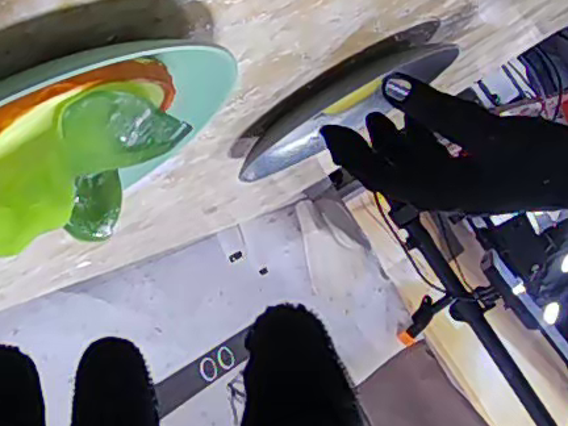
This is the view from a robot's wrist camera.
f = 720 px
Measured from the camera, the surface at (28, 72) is 21.4 centimeters away.
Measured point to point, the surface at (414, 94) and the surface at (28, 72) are 31.5 centimeters apart.
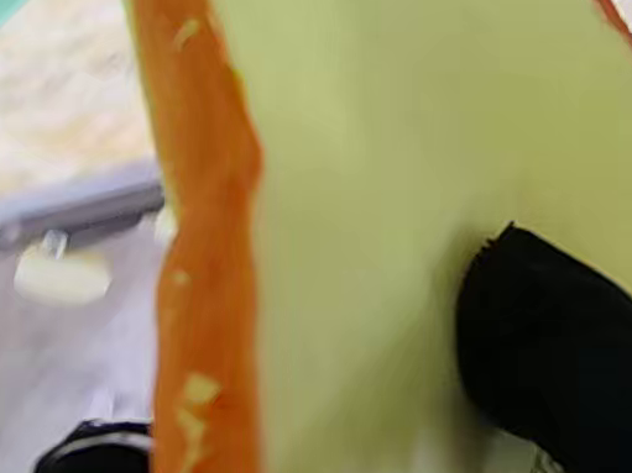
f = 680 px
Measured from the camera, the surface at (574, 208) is 10.1 centimeters away.
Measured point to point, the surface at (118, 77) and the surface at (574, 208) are 27.0 centimeters apart.
